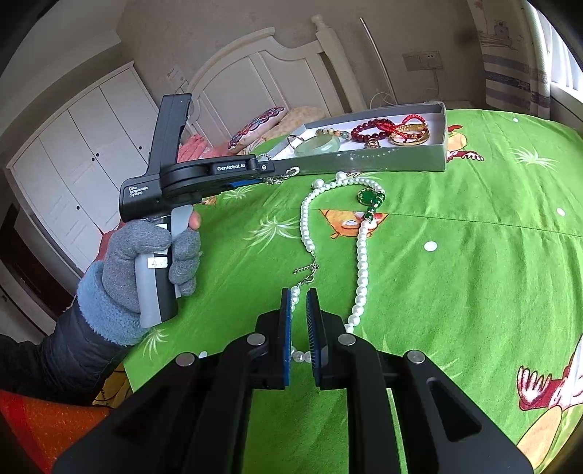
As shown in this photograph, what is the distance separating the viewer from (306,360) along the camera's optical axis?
12.9cm

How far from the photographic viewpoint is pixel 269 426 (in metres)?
0.104

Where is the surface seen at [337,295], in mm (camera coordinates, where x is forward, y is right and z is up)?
(155, 31, -39)

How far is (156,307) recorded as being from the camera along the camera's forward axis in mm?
177

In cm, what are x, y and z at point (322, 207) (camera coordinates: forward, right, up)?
(23.9, 3.1, 3.7)

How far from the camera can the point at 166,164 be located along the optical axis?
15.6cm

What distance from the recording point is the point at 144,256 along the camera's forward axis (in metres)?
0.170

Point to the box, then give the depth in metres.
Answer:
(364, 162), 0.239 metres

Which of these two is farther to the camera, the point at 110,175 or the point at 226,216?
the point at 110,175

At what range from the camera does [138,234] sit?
15.6 cm

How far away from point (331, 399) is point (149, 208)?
19.1 centimetres

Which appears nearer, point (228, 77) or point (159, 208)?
point (159, 208)

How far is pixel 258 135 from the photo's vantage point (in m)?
0.979

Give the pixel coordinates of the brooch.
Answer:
(286, 174)

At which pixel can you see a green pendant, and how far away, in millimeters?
(370,198), 208 millimeters

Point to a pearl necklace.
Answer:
(362, 263)

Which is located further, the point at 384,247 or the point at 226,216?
the point at 226,216

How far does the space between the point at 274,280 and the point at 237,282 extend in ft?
0.148

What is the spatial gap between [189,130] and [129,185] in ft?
6.771

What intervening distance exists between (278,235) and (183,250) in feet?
0.329

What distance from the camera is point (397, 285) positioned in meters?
0.138
